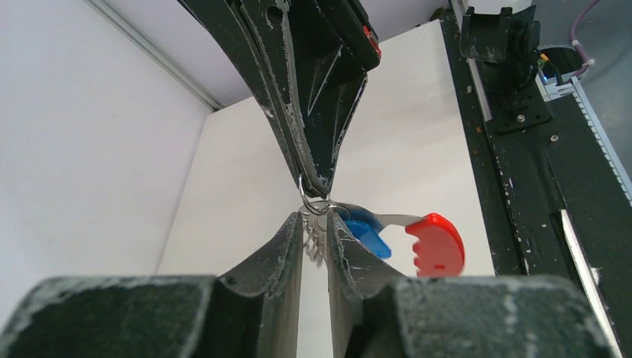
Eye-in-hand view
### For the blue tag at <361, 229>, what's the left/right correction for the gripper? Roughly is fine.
2 cm right, more or less.

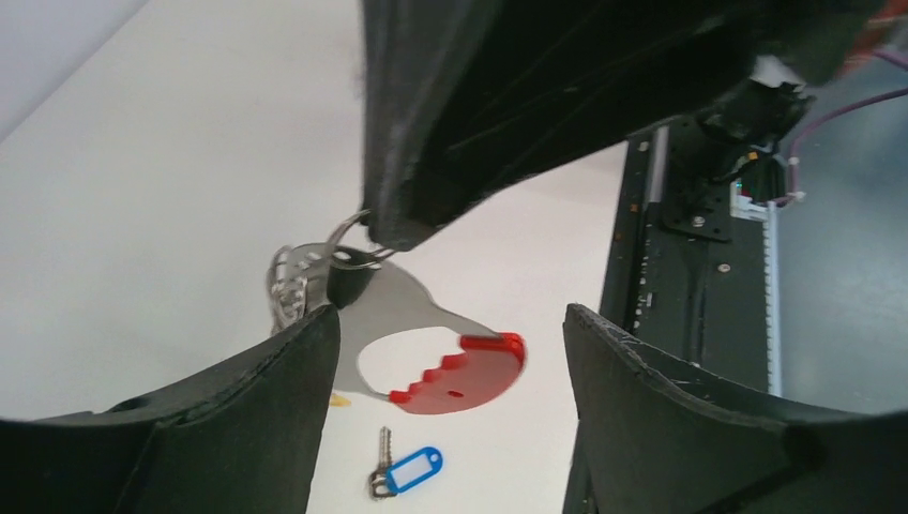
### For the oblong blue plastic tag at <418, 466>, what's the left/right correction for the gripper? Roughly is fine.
3 cm left, more or less.

